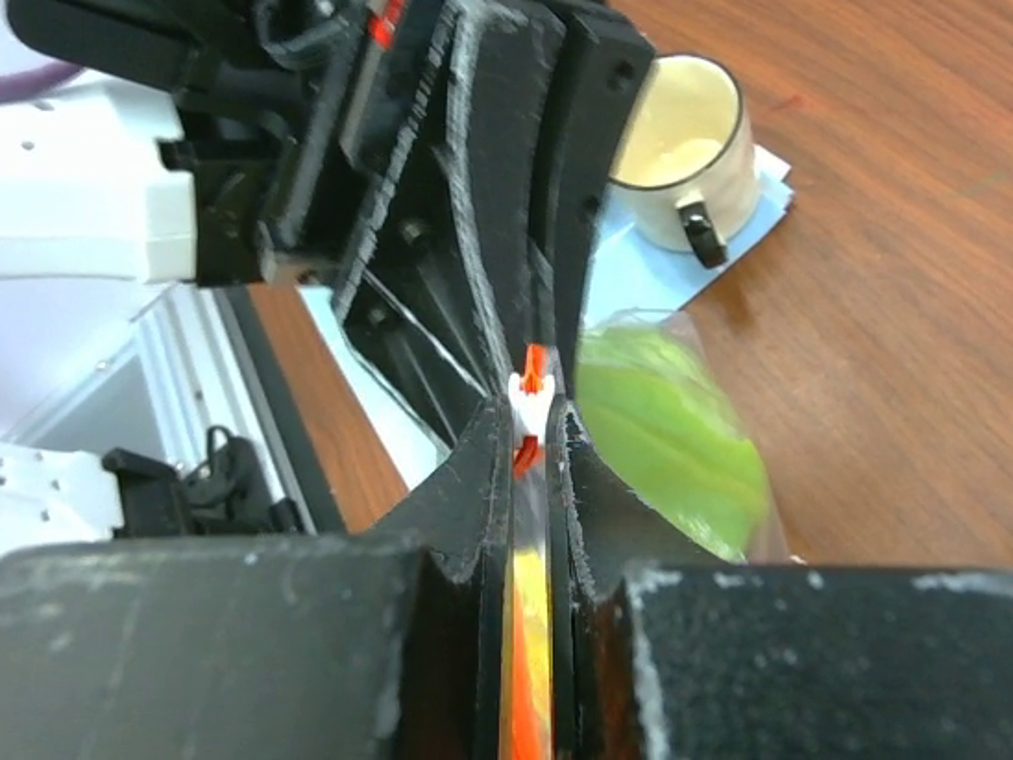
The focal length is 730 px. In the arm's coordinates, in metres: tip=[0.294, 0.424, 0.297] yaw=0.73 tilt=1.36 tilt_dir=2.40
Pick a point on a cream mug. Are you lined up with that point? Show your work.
Cream mug: pixel (681, 150)
Spot straight below the gripper: (755, 578)
Offset right in the picture ≈ -0.008 m
Offset up in the picture ≈ 0.261 m
Picture right, in the arm's axes = (cos(yaw), sin(yaw)) = (cos(0.73), sin(0.73)) = (0.745, 0.667)
Picture up, in the arm's axes = (-sin(yaw), cos(yaw)) = (-0.667, 0.745)
Move = offset right × picture right + offset up × picture up = -0.008 × (0.745, 0.667) + 0.261 × (-0.667, 0.745) = (-0.180, 0.189) m
Target = tip + move = (0.294, 0.424) + (-0.180, 0.189) = (0.114, 0.613) m
Length of the move = √((-0.180)² + 0.189²) = 0.261 m
Lined up (within 0.02 m)? 0.261 ≥ 0.02, so no
